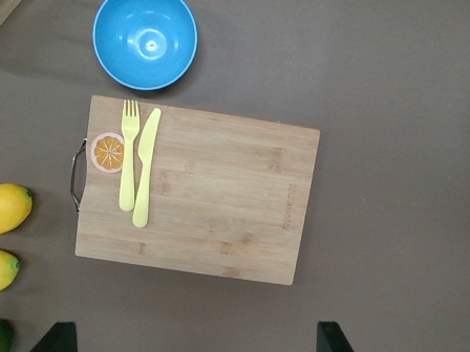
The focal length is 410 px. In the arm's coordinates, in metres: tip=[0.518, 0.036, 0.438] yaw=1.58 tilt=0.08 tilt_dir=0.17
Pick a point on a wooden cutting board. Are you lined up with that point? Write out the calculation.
Wooden cutting board: at (231, 180)
Spot straight below the gripper: (213, 170)
Error right in the picture: about 0.026 m
Error up in the picture: about -0.015 m
Picture right, in the arm's axes = (cos(yaw), sin(yaw)) = (cos(1.58), sin(1.58)) = (-0.009, 1.000)
Picture up, in the arm's axes = (-sin(yaw), cos(yaw)) = (-1.000, -0.009)
Move = error right * picture right + error up * picture up = 0.026 * (-0.009, 1.000) + (-0.015) * (-1.000, -0.009) = (0.015, 0.026) m
New position = tip + move = (0.518, 0.036) + (0.015, 0.026) = (0.533, 0.062) m
Length of the move = sqrt(0.015^2 + 0.026^2) = 0.030 m
Lined up (within 0.02 m)? 0.030 >= 0.02, so no
